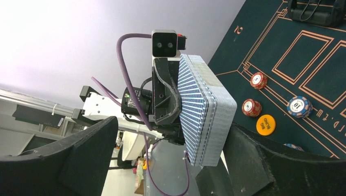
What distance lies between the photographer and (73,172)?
0.261 feet

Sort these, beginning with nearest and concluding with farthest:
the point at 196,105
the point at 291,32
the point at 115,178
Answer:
the point at 196,105 < the point at 291,32 < the point at 115,178

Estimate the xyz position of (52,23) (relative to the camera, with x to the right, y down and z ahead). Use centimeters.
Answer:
(-42.6, -26.4, 62.8)

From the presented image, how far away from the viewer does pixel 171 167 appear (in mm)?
769

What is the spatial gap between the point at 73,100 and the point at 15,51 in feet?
0.907

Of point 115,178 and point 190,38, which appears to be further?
point 115,178

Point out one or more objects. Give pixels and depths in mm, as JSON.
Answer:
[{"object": "red striped chip", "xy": [258, 80], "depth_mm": 451}, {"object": "flat orange button disc", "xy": [265, 124], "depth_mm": 405}, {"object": "blue-and-white striped chip", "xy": [299, 106], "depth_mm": 336}]

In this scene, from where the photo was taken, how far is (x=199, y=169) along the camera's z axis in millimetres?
587

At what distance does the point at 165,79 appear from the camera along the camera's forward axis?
0.763 feet

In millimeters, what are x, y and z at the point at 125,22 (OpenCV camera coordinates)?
(-173, -279, 660)

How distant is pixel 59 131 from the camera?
2.979 metres

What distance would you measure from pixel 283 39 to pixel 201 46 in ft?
1.143

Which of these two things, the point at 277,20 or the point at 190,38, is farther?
the point at 190,38

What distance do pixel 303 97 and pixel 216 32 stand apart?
0.473m

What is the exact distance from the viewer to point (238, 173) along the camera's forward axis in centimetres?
10.4

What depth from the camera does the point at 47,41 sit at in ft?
2.148

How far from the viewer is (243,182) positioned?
98mm

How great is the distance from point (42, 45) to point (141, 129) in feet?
1.666
